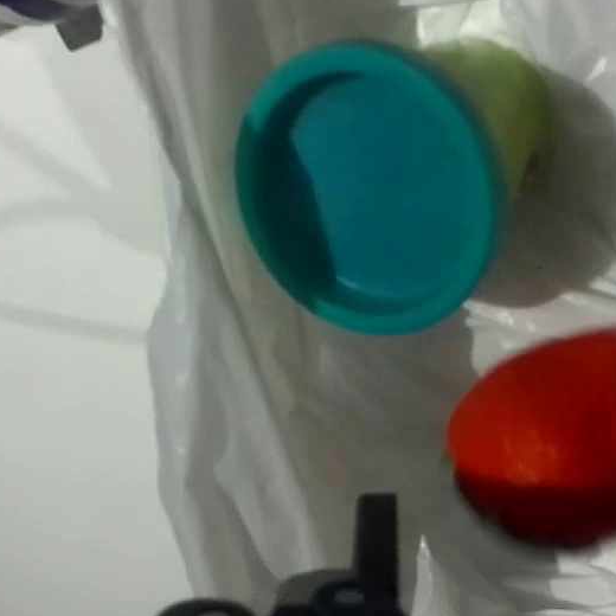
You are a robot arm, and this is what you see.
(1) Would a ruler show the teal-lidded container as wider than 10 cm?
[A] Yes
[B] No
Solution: [B] No
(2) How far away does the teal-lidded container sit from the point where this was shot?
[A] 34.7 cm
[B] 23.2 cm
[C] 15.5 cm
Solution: [C] 15.5 cm
